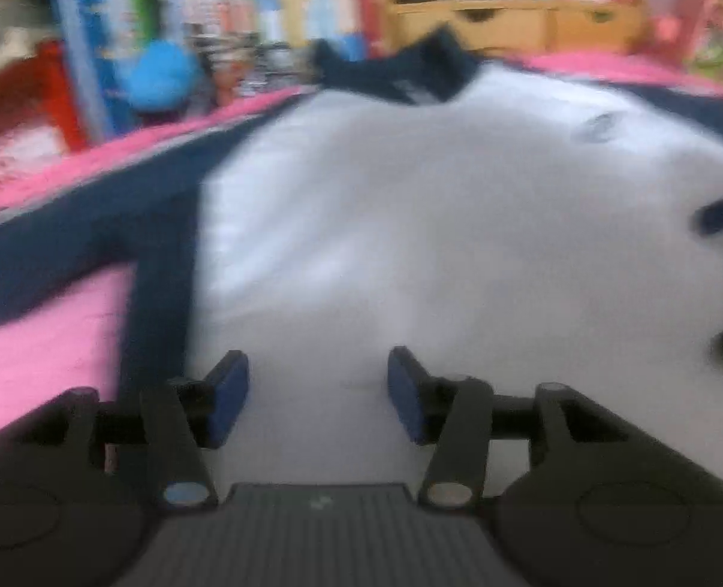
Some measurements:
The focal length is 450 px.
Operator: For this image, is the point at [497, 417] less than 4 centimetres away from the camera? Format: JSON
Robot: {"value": false}
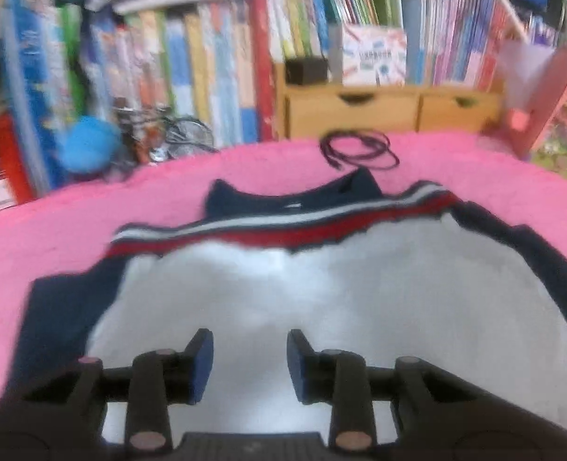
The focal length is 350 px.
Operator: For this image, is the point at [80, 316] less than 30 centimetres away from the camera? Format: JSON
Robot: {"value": true}
